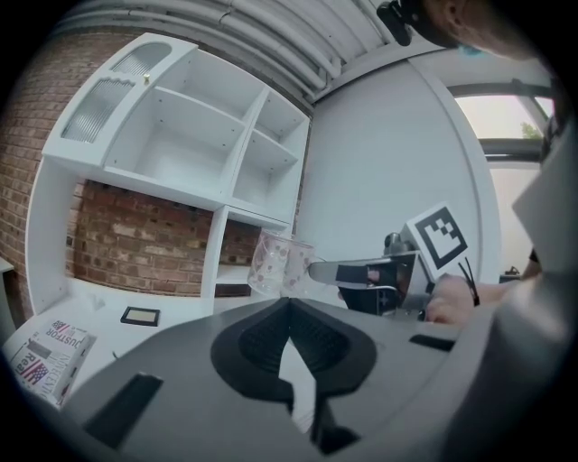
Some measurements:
Please tell me whether the spot at (x=212, y=226) or the spot at (x=399, y=292) is farther from the camera.
=> spot at (x=212, y=226)
Please report the distance between the lens and the spot at (x=189, y=130). Use inches. Digits only.
=> 17.6
Measure the spot at (x=203, y=143) to the spot at (x=318, y=148), straight line. Use inches. Digits only.
=> 35.1
Any idea how far the spot at (x=399, y=292) is from the spot at (x=212, y=226), in inches? Digits only.
=> 24.5
What depth does the camera see the spot at (x=203, y=143) at, in inches? Digits only.
=> 21.2
the depth at the spot at (x=377, y=265), in inches? Digits only.
=> 5.2
camera distance: the spot at (x=318, y=148) less than the spot at (x=337, y=168)?
=> No
